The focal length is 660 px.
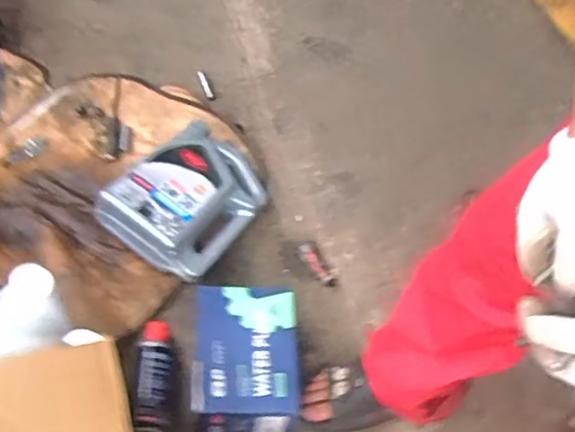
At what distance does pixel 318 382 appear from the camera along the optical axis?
1082 mm

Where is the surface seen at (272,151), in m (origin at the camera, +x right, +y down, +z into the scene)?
(-0.032, -0.139, 1.415)

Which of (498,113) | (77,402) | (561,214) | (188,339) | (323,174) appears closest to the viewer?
(561,214)

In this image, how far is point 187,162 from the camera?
1.226 metres

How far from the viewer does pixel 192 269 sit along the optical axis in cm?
114.5

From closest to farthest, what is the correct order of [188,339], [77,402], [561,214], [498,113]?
[561,214] < [77,402] < [188,339] < [498,113]

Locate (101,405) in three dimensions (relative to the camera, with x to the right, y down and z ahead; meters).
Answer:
(-0.224, 0.228, 0.791)

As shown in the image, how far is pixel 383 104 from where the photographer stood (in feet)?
4.936

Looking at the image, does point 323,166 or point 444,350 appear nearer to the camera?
point 444,350

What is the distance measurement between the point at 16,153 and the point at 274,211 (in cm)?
53.7

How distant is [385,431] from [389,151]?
58.3 centimetres

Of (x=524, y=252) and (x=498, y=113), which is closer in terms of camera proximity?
(x=524, y=252)

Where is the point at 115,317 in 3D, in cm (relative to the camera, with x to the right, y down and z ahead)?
(-29.7, 17.5, 112.9)

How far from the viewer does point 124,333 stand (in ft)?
3.683

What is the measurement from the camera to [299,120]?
4.776 ft

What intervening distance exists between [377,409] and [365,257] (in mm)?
289

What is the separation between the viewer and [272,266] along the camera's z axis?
1.273 m

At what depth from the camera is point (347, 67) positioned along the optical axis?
1566mm

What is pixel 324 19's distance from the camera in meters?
1.644

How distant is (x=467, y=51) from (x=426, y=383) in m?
0.991

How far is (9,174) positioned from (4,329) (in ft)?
1.727

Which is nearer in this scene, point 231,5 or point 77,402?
point 77,402

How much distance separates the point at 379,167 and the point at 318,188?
0.456 feet
